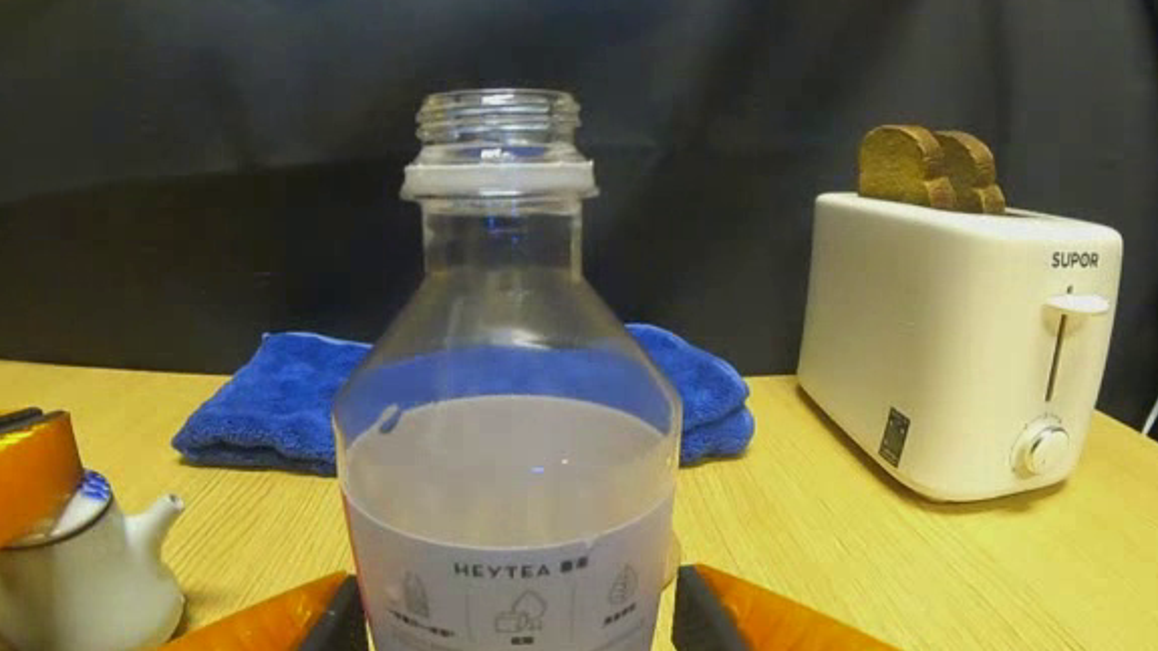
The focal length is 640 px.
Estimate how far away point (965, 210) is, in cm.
29.0
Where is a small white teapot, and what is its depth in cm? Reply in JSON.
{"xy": [85, 597], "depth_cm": 15.5}
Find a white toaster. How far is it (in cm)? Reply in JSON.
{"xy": [955, 345], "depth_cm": 24.8}
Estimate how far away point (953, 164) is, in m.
0.297
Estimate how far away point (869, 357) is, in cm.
33.0
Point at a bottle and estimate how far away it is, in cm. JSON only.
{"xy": [506, 406], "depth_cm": 9.3}
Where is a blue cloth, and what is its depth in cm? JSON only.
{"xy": [256, 426], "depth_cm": 34.2}
